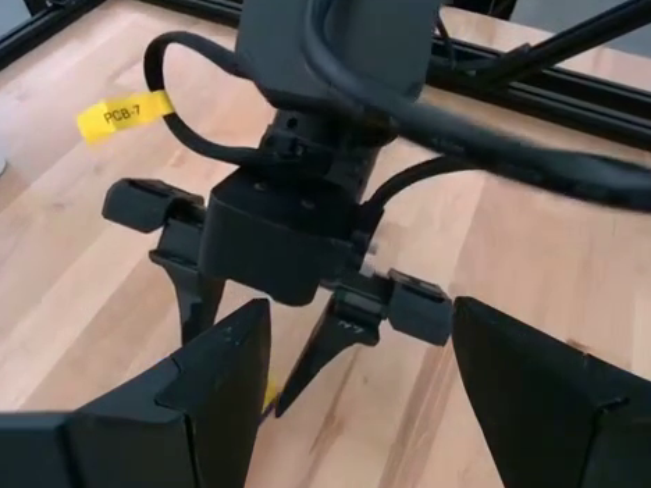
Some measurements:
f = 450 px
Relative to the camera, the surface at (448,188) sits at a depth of 42.1 cm.
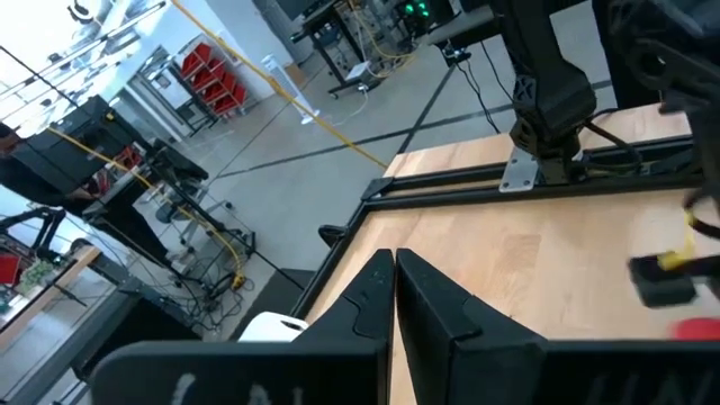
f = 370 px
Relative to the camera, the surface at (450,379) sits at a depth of 6.2 cm.
